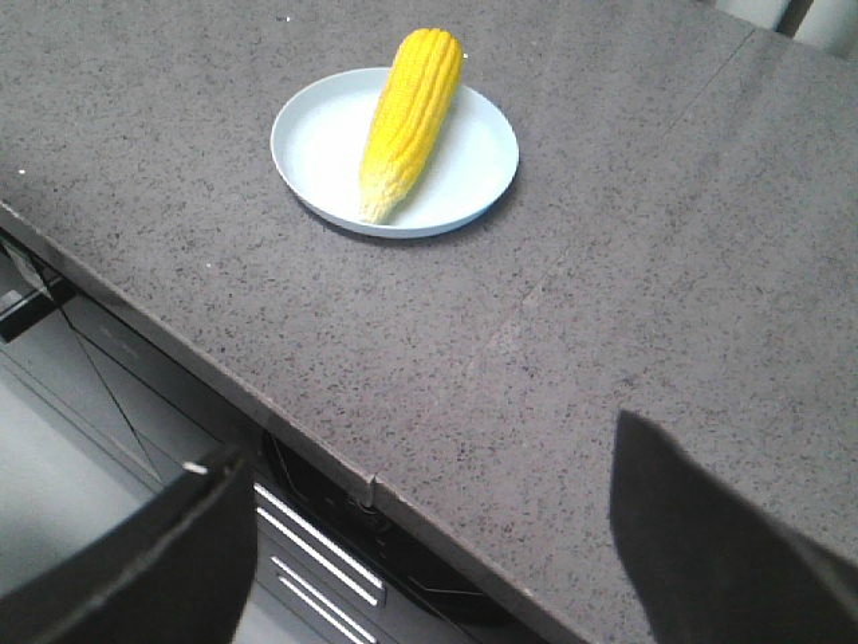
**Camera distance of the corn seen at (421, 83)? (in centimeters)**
The depth is 47.9cm.

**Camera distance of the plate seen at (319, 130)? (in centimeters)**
The depth is 51.5cm.

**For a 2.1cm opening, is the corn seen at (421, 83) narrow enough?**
No

